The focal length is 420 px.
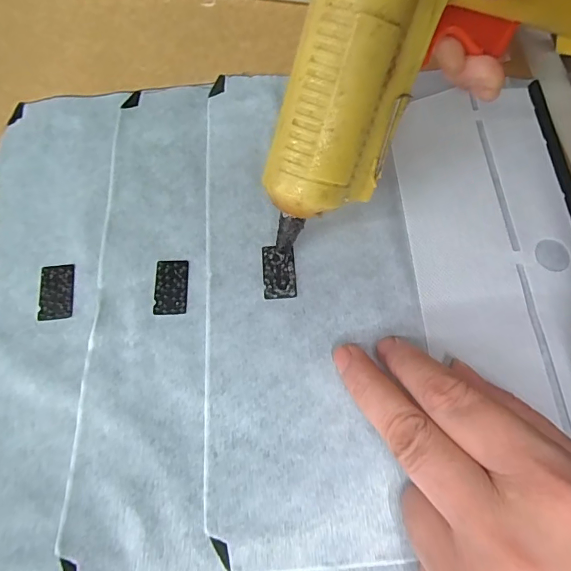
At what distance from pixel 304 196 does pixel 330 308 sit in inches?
2.25

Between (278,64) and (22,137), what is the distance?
6.22 inches

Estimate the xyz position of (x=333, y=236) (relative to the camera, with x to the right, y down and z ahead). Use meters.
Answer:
(0.025, -0.026, 0.219)

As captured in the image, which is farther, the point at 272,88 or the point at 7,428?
the point at 272,88

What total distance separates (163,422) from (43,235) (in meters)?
0.120

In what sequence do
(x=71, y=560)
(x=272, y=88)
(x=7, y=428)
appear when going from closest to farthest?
(x=71, y=560) → (x=7, y=428) → (x=272, y=88)

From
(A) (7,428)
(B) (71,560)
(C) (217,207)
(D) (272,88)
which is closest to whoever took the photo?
(B) (71,560)

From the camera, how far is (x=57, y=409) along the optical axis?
0.189 meters

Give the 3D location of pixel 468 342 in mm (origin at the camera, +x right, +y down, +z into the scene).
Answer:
(87, 27, 200)

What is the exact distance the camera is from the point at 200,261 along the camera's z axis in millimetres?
216

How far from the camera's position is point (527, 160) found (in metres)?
0.235

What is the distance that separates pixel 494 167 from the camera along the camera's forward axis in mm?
235

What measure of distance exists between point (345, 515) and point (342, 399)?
46mm

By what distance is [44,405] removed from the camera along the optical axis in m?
0.189

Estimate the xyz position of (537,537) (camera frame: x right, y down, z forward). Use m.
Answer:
(0.073, 0.073, 0.122)

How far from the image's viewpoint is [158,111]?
0.247 meters

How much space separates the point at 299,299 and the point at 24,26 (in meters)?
0.262

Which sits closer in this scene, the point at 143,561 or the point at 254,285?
the point at 143,561

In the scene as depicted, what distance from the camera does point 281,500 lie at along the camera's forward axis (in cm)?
17.5

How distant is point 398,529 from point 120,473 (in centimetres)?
11.8

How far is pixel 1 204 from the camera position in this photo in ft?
0.747

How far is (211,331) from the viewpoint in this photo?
0.203 m
